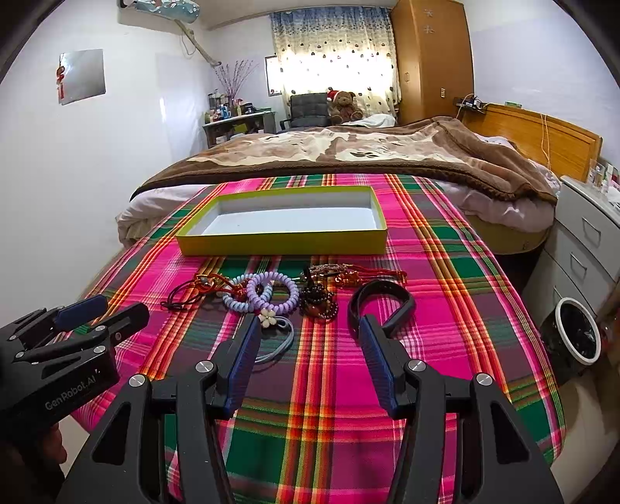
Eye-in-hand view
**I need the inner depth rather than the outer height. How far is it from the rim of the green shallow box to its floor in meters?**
approx. 0.031 m

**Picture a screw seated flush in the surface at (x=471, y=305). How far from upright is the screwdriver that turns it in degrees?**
approx. 0°

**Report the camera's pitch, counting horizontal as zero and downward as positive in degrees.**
approx. 35°

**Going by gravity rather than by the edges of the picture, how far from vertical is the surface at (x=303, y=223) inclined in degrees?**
approx. 90°

